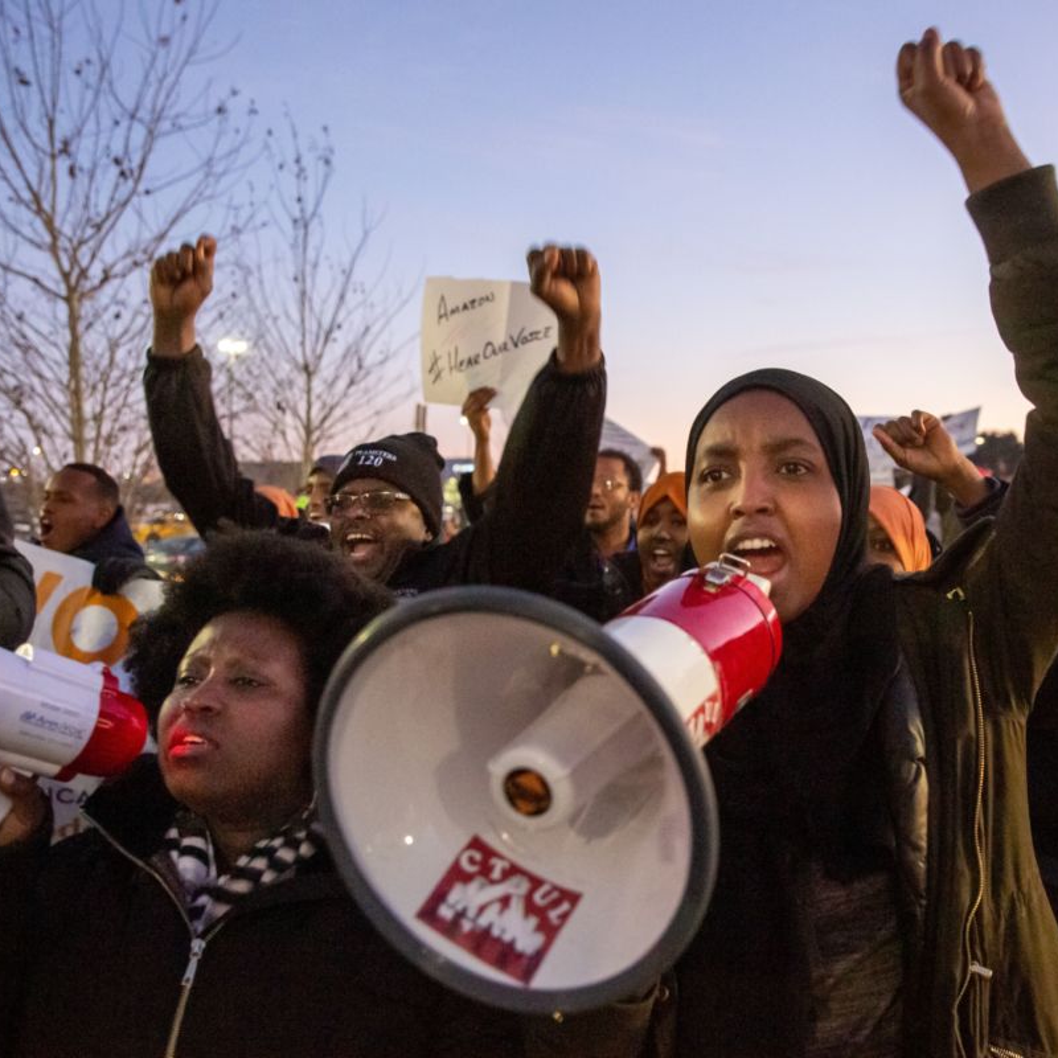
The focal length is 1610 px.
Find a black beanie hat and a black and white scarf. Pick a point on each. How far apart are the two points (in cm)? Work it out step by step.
Black beanie hat: at (402, 471), depth ≈ 243.9 cm
Black and white scarf: at (236, 877), depth ≈ 142.4 cm
Gap across the image ≈ 39.6 cm
Depth gap = 243.9 - 142.4 = 101.5 cm
Straight-line distance = sqrt(gap across the image^2 + depth gap^2) = sqrt(39.6^2 + 101.5^2) = 109.0 cm
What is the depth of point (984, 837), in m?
1.322
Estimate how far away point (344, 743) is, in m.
1.121
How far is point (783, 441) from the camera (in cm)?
142.5
